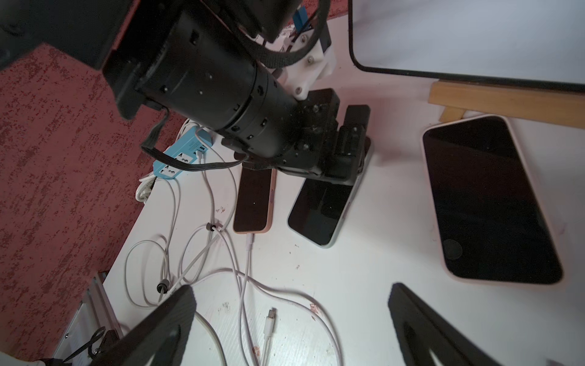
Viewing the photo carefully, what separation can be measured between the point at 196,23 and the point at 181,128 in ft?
2.00

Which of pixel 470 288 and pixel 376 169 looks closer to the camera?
pixel 470 288

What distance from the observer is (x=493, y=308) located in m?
0.17

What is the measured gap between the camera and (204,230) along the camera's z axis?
0.40m

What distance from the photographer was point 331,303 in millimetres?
234

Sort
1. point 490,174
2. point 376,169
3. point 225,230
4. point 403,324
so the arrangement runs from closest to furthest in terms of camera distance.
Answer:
1. point 403,324
2. point 490,174
3. point 376,169
4. point 225,230

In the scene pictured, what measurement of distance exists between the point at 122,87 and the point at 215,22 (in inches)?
2.26

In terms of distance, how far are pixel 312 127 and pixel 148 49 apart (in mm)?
114

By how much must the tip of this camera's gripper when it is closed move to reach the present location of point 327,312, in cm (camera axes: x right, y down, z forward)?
(4.3, 9.0, 13.8)

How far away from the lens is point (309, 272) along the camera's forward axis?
0.856 ft

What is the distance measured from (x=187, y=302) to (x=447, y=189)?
0.24 m

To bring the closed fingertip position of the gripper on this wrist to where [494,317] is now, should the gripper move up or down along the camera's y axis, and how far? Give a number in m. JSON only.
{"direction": "down", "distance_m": 0.054}

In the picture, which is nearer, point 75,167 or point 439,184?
point 439,184

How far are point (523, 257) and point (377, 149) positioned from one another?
0.16 metres

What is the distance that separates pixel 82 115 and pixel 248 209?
1.596ft

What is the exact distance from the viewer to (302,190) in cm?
30.3

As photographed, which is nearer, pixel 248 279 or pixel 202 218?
pixel 248 279

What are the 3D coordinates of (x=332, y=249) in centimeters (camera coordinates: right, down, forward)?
(5.5, 8.0, 25.6)

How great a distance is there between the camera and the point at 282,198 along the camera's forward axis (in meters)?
0.33

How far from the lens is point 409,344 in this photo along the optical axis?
8.2 cm

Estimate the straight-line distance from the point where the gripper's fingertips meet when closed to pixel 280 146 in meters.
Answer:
0.11

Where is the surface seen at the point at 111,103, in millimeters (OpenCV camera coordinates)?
(-455, -183, 525)

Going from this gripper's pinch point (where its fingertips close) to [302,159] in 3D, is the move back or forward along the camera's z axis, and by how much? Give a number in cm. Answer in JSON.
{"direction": "forward", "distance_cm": 7.4}

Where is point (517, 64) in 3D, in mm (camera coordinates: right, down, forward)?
(187, -88, 167)

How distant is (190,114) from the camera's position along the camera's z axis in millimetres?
122

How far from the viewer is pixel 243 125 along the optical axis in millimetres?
140

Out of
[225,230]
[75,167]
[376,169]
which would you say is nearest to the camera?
[376,169]
